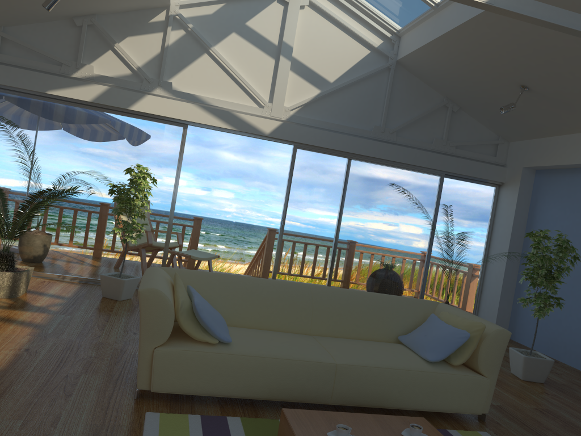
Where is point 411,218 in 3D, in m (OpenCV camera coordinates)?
(1.56, 0.00, 6.53)

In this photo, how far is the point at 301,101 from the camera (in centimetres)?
608

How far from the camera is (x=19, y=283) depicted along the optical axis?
15.0ft

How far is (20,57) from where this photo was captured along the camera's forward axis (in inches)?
213

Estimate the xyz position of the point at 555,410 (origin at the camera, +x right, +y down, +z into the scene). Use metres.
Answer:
(2.05, 1.49, 3.88)

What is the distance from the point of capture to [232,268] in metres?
12.7

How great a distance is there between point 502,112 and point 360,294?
9.37ft

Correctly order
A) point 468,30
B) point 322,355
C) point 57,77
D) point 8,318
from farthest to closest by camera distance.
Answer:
point 57,77 → point 468,30 → point 8,318 → point 322,355

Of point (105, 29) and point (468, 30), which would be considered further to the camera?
point (105, 29)

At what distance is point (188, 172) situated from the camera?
40.3 ft

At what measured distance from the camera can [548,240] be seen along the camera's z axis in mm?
4399

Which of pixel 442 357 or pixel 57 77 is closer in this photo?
pixel 442 357

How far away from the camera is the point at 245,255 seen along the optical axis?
1270cm

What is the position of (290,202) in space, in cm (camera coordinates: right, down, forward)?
(0, -19, 615)

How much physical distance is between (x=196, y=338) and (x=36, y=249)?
3.53 m

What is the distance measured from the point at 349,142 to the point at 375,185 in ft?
2.14

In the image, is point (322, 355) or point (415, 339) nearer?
point (322, 355)

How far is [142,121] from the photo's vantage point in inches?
227

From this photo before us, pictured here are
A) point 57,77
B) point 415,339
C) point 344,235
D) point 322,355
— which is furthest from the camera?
point 344,235

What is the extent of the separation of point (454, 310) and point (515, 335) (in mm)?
3107

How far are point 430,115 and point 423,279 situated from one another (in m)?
2.14

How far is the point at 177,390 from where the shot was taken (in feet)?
9.33

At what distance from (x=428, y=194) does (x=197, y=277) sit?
155 inches
